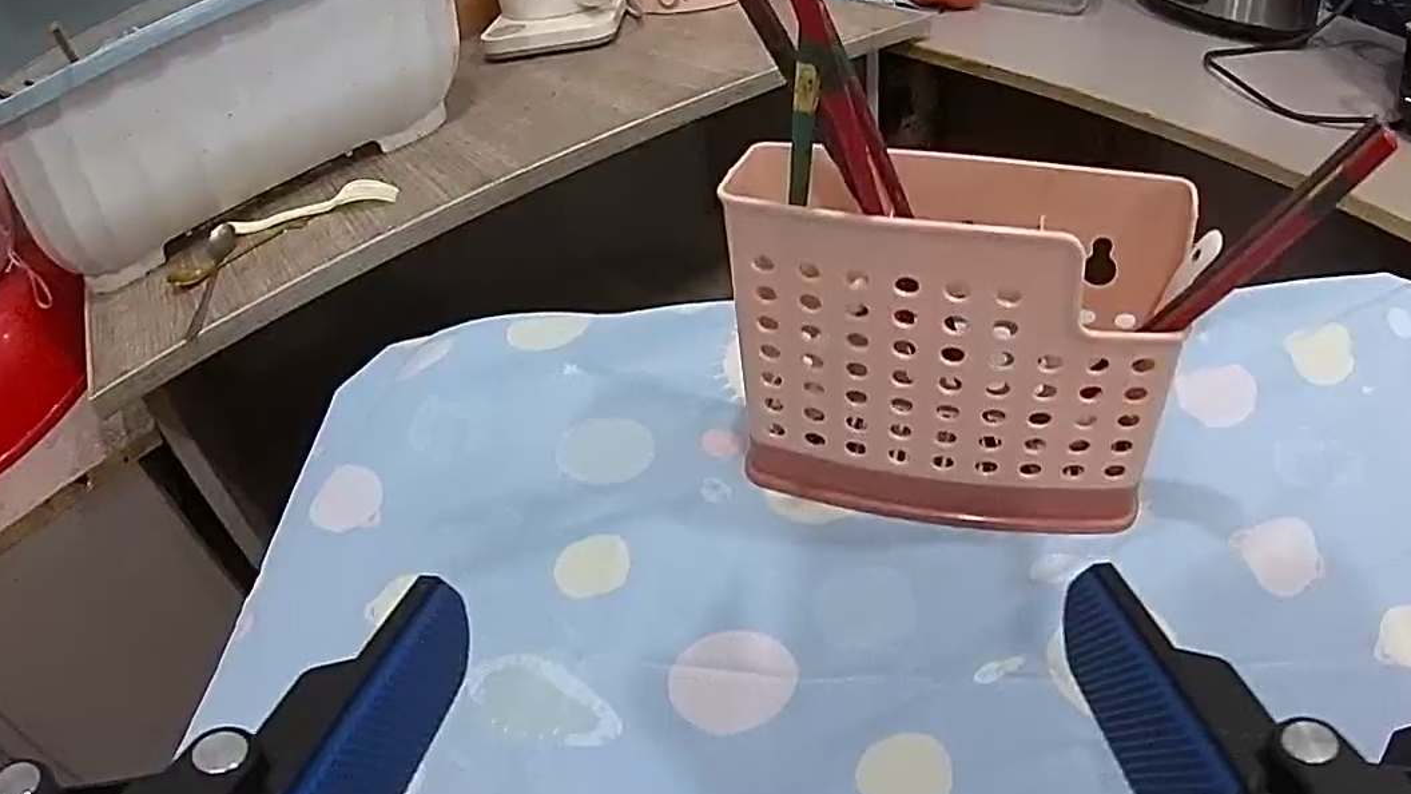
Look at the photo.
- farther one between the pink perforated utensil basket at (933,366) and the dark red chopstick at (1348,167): The pink perforated utensil basket
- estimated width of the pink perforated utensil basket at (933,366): 17.7 cm
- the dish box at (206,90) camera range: 45.6 cm
